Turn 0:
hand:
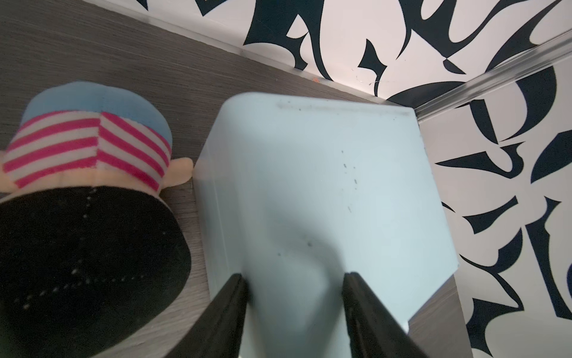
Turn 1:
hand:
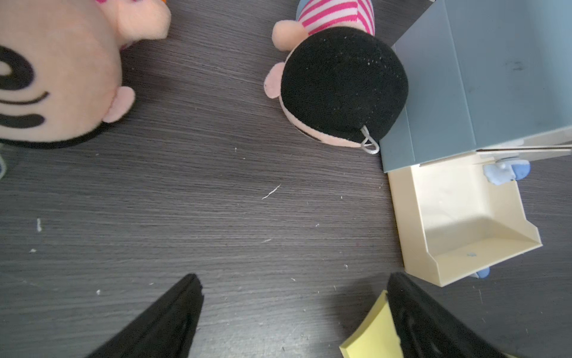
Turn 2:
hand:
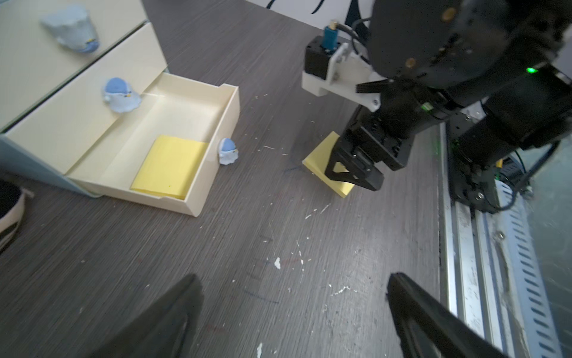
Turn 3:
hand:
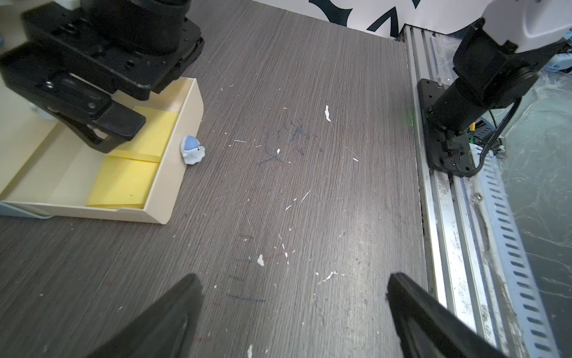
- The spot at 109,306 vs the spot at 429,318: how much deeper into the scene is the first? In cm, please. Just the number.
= 11.3
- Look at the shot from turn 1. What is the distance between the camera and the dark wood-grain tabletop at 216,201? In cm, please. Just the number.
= 19.6
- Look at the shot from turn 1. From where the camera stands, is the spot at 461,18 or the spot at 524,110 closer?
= spot at 524,110
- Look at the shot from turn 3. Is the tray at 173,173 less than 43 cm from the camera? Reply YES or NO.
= YES
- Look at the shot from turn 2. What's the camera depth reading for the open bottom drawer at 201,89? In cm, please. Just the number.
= 29.9
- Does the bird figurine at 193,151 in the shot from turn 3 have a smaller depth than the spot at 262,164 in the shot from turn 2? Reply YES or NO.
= YES
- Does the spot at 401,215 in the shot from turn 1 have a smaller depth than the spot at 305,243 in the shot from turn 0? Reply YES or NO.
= NO
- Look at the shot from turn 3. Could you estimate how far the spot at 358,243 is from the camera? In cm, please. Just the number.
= 24.3
